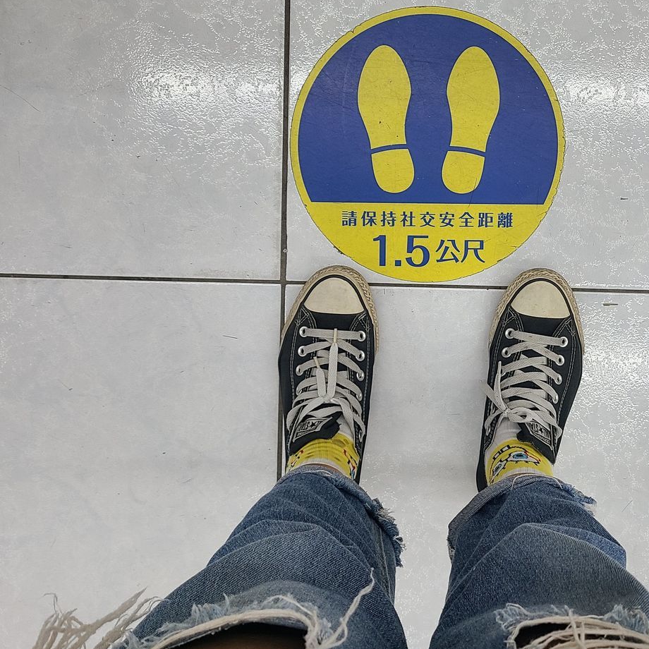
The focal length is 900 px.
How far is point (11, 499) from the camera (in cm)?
94.1
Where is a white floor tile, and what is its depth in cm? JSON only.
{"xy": [570, 5], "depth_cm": 93.2}
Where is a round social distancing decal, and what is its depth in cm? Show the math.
Position in the image: (428, 144)
Edges: (403, 277), (450, 9)
Apparent size = √((450 − 403)² + (277 − 9)²) = 272 px
Real size ≈ 28.3 cm
Distance from the camera = focal length × real size / apparent size = 900 × 28.3 / 272 = 93.6 cm
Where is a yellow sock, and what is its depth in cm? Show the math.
Position in the image: (328, 454)
Edges: (289, 457), (358, 454)
Apparent size = √((358 − 289)² + (457 − 454)²) = 69 px
Real size ≈ 7.0 cm
Distance from the camera = focal length × real size / apparent size = 900 × 7.0 / 69 = 91.3 cm
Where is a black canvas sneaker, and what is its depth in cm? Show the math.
Position in the image: (529, 375)
Edges: (511, 470), (549, 270)
Apparent size = √((549 − 511)² + (470 − 270)²) = 204 px
Real size ≈ 21.4 cm
Distance from the camera = focal length × real size / apparent size = 900 × 21.4 / 204 = 94.4 cm
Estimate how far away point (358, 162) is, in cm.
93.2
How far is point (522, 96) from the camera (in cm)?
93.4
